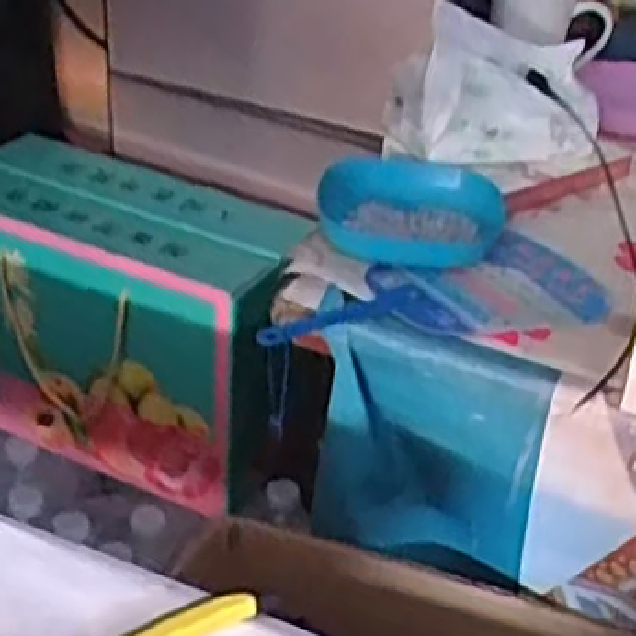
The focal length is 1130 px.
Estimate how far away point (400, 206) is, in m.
0.828
